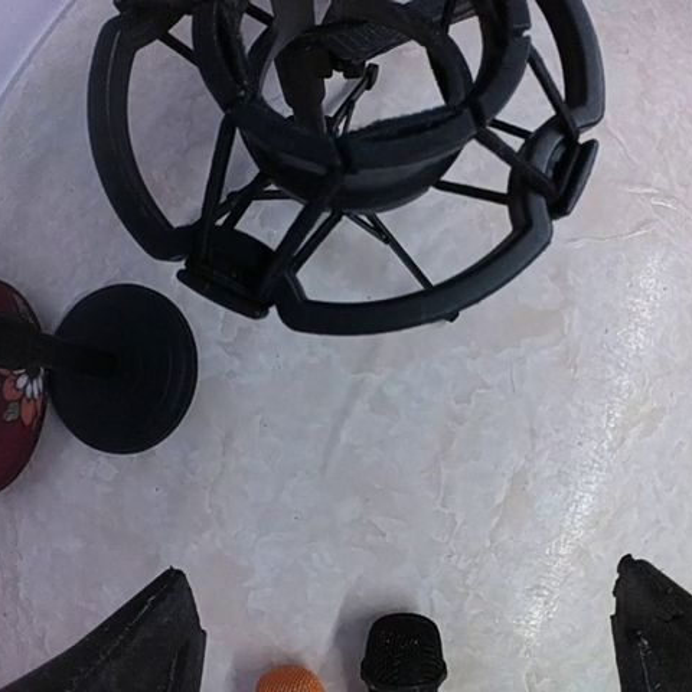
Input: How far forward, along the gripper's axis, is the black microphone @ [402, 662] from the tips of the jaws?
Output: Still 0.079 meters.
